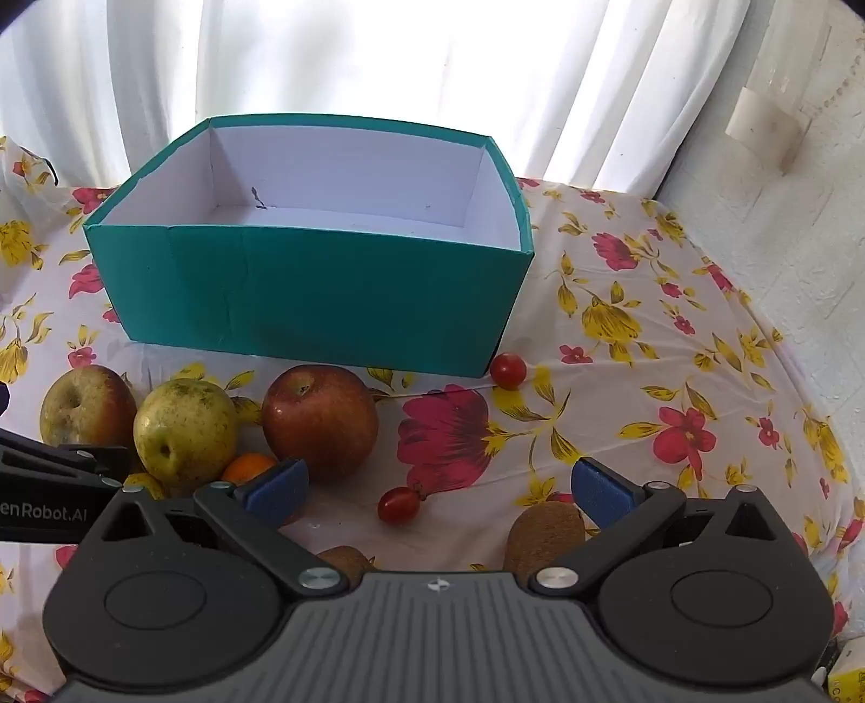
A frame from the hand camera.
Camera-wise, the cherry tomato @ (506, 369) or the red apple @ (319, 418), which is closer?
red apple

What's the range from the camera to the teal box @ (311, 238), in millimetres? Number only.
191

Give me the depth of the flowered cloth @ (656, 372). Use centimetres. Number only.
33

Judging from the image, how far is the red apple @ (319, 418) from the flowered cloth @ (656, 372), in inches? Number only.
11

